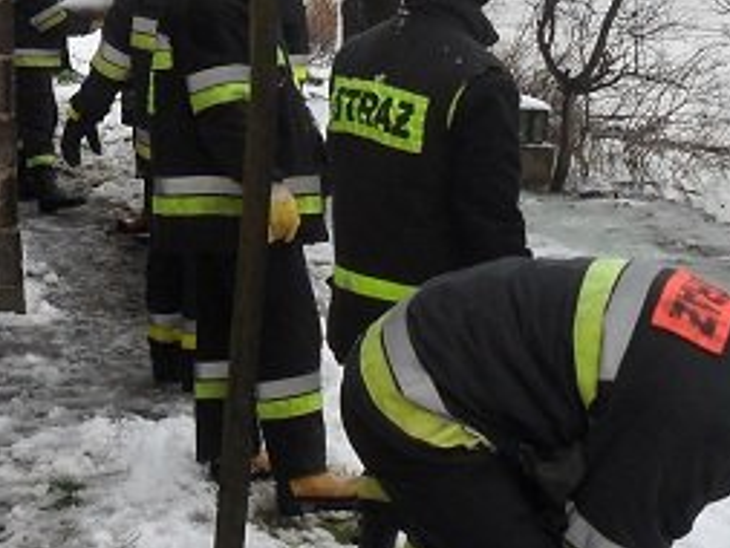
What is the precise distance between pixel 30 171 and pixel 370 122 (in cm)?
618

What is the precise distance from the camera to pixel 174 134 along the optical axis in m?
4.91

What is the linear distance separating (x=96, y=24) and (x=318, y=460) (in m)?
6.59

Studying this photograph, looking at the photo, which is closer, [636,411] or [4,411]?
[636,411]

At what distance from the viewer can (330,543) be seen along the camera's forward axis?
449 cm

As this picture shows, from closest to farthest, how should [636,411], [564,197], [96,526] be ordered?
[636,411]
[96,526]
[564,197]

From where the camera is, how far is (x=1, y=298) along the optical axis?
699 centimetres

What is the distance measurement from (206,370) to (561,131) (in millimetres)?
9326

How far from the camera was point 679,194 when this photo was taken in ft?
45.8

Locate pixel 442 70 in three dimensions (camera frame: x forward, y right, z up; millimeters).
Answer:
(3771, 202, 524)

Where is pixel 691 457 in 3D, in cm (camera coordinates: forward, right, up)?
(255, 57, -32)

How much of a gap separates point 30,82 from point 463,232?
6.13m

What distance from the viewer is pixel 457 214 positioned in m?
3.85

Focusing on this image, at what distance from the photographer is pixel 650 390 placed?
2.56 m

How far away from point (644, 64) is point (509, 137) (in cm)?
1067

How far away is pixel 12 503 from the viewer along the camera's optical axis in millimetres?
4728

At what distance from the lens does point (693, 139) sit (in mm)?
14591

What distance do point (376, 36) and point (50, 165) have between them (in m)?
5.98

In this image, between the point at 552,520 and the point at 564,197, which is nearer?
the point at 552,520

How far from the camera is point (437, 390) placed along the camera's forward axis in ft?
9.03

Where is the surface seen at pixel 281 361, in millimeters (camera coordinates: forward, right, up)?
(4596, -255, -269)

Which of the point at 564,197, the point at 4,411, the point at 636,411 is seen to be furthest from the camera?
the point at 564,197

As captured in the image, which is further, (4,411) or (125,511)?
(4,411)
